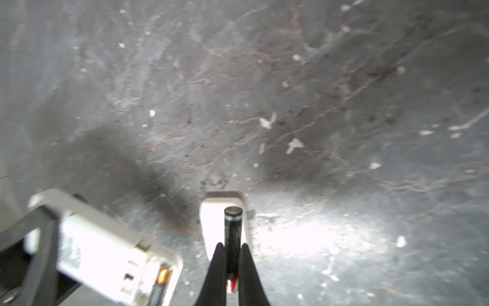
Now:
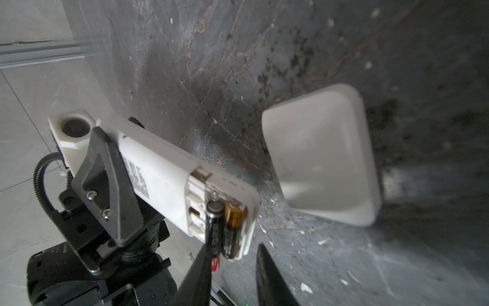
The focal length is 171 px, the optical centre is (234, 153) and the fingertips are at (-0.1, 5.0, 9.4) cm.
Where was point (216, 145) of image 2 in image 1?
[158, 212]
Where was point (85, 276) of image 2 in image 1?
out of view
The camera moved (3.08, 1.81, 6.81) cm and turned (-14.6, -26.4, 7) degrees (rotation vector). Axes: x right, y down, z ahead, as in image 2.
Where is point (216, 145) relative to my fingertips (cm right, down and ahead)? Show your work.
Same point in image 1: (158, 212)
Lens distortion: small
Corrected for the turn = (158, 212) rotated by (14.6, 26.4, -7) degrees = (247, 166)
Disparity in x = 247 − 216 = 31 px
Pixels from centre = 247 − 234 = 13 px
Depth = (focal length × move right − pixels from centre × move ahead) / disparity = (171 × 3.08 − 13 × 6.81) / 31 = (526.68 − 88.53) / 31 = 438.15 / 31 = 14.1 cm
Right of the camera = (x − centre x) × depth / focal length = (216 − 234) × 14.1 / 171 = -1.5 cm
Down from the camera = (y − centre y) × depth / focal length = (145 − 153) × 14.1 / 171 = -0.7 cm
Offset = (right, down, depth) − fingertips = (-1.5, -0.7, 14.1) − (-0.1, 5.0, 9.4) = (-1.4, -5.7, 4.7) cm
Would the fingertips close on that exact spot? no
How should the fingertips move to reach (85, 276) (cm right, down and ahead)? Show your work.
Same point in image 1: out of view, so can't triangulate
Estimated depth ≈ 17.3 cm
Right of the camera ≈ -15.1 cm
Down from the camera ≈ 11.7 cm
Offset = (right, down, depth) − fingertips = (-15.1, 11.7, 17.3) − (-0.1, 5.0, 9.4) = (-15.0, 6.7, 7.9) cm
Would the fingertips close on that exact spot? no
